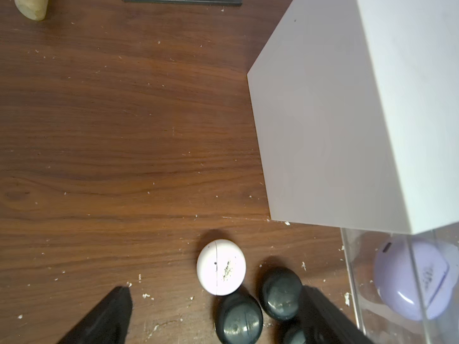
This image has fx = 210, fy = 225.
The distance between the lens and the white case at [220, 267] is 20.3 centimeters.
The lateral move that lines the hand up with the white case is 0.8 centimeters to the right.
